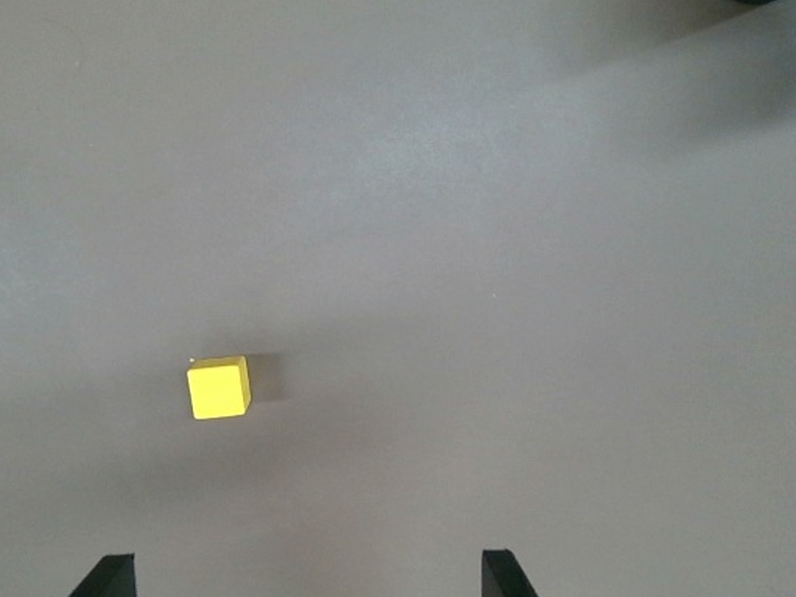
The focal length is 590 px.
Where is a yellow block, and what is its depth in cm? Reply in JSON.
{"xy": [217, 380], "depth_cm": 55.1}
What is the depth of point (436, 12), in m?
0.529
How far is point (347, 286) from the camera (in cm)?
58.1
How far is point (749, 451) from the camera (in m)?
0.608
